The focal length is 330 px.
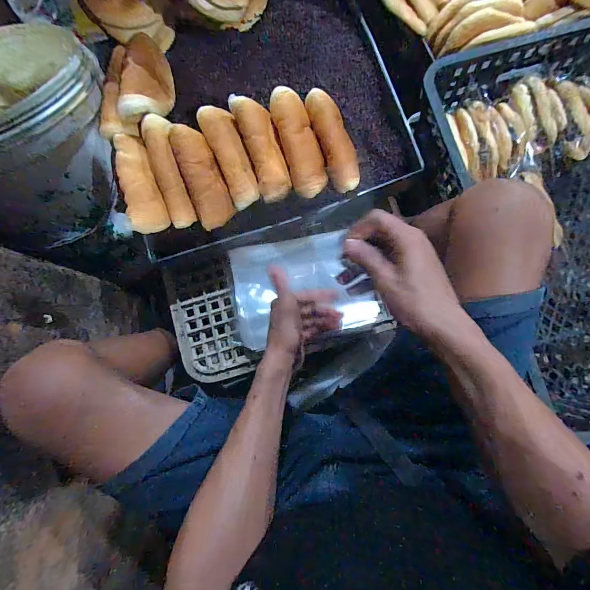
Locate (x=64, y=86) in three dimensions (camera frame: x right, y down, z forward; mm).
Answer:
(-305, -276, 435)

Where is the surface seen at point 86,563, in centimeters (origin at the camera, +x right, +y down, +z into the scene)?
(-27.9, 35.9, 43.8)

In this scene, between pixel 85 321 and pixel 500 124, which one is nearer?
pixel 85 321

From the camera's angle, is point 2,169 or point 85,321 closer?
point 2,169

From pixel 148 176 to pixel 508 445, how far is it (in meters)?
0.539

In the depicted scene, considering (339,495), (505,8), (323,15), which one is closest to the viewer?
(339,495)

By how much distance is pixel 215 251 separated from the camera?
53.0cm

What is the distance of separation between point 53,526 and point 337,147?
24.08 inches

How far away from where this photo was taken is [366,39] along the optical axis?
1.799ft

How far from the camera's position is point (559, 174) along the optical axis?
24.55 inches

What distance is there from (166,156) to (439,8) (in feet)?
2.110

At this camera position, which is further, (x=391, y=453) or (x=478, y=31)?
(x=478, y=31)

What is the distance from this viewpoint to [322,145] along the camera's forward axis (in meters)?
0.478

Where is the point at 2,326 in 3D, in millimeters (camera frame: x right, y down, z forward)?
(-335, 36, 375)

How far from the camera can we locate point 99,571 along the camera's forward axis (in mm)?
454

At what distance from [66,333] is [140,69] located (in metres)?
0.388

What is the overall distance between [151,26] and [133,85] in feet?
0.415

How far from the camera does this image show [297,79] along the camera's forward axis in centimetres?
58.0

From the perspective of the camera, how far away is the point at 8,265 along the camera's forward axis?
0.391m

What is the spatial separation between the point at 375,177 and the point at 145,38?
1.340 ft

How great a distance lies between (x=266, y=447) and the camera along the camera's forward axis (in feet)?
1.112

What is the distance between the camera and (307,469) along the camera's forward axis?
395mm

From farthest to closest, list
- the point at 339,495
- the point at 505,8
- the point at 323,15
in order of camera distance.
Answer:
the point at 505,8 > the point at 323,15 > the point at 339,495
